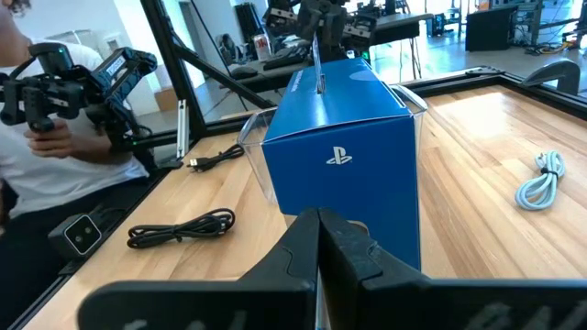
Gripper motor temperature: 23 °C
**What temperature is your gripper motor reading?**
23 °C

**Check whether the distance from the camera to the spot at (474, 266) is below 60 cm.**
yes

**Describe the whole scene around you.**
You are facing a wooden tabletop with a blue PlayStation-branded box in the middle, dark coiled cables to its left and a pale one to its right. A person in a white top sits at the left beside black robotic equipment, and a room with desks and other gear is visible behind the table.

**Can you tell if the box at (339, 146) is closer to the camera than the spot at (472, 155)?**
yes

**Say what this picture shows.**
A blue box with a PlayStation logo sits on a wooden table among coiled cables, with black gripper fingers in front of it.

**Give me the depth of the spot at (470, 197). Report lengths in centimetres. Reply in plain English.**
The spot at (470, 197) sits 34.2 cm from the camera.

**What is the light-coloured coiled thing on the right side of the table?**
It is a bundled cable.

